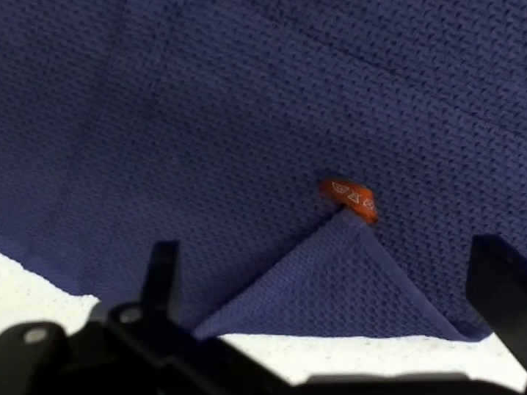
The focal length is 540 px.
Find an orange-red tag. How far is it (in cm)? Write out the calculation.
Location: (352, 199)
Edges: (326, 178), (378, 212)
Size in the image = sqrt((378 - 326)^2 + (212 - 178)^2) = 62 px
Physical size ≈ 3.4 cm
Depth = focal length * physical size / size in the image = 540 * 3.4 / 62 = 29.6 cm
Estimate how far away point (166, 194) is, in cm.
31.4
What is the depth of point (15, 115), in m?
0.308
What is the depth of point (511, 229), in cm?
27.6
